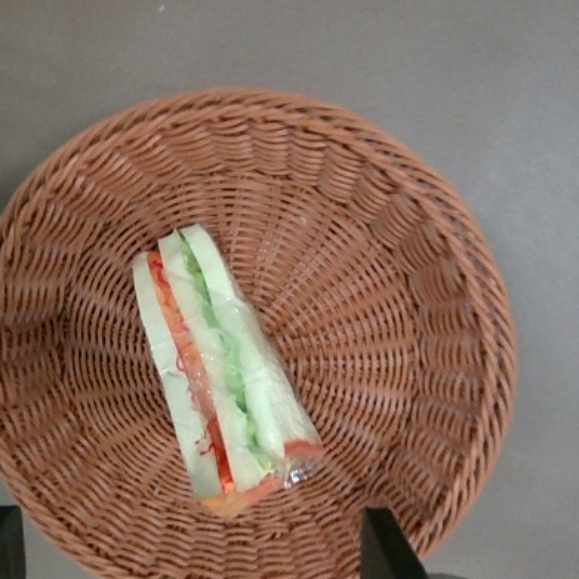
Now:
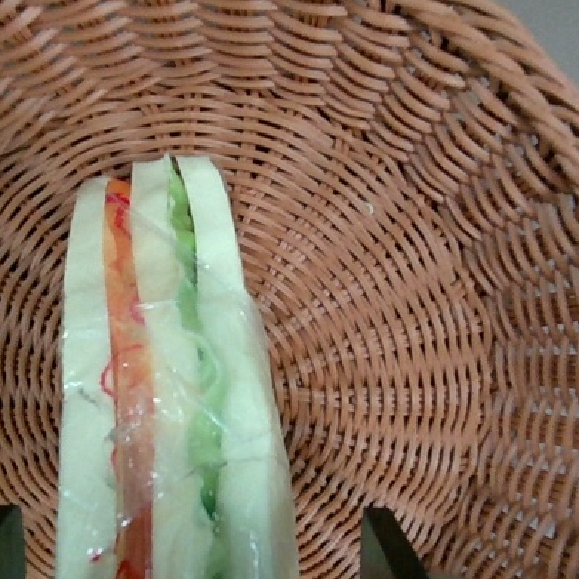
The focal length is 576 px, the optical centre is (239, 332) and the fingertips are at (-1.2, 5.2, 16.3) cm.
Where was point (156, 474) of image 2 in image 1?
[214, 400]
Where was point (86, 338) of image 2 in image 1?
[163, 347]
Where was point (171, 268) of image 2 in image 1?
[194, 297]
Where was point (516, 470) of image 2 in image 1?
[431, 413]
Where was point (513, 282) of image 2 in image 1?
[432, 301]
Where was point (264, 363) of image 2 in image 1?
[255, 333]
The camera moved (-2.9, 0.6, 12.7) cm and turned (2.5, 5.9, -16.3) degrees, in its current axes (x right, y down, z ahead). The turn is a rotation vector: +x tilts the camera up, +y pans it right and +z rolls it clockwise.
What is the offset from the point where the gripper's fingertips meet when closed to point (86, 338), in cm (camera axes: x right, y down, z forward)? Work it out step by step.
In image 1: (163, 347)
Lens distortion: small, but the shift is too small to rely on once the turn is undone
Estimated depth ≈ 14.4 cm
Right of the camera = (x - centre x) × depth / focal length = (86 - 239) × 14.4 / 576 = -3.8 cm
Down from the camera = (y - centre y) × depth / focal length = (338 - 332) × 14.4 / 576 = 0.2 cm
Offset = (right, down, depth) - fingertips = (-3.8, 0.2, 14.4) - (-1.2, 5.2, 16.3) = (-2.6, -5.0, -1.9) cm
Between the fingers? no
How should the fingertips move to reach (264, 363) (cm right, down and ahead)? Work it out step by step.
In image 1: (255, 333)
Lens distortion: small
With the camera's turn undone = (255, 333) rotated by (-2.5, -5.9, 16.3) degrees = (192, 354)
Disparity in x = 192 - 264 = -72 px
Pixels from centre = 192 - 239 = -47 px
Depth = (focal length × move right - pixels from centre × move ahead) / disparity = (576 × (-2.9) - (-47) × 12.7) / (-72) = (-1670.4 - (-596.9)) / (-72) = -1073.5 / (-72) = 14.9 cm
Right of the camera = (x - centre x) × depth / focal length = (264 - 239) × 14.9 / 576 = 0.6 cm
Down from the camera = (y - centre y) × depth / focal length = (363 - 332) × 14.9 / 576 = 0.8 cm
Offset = (right, down, depth) - fingertips = (0.6, 0.8, 14.9) - (-1.2, 5.2, 16.3) = (1.8, -4.4, -1.4) cm
Between the fingers? no
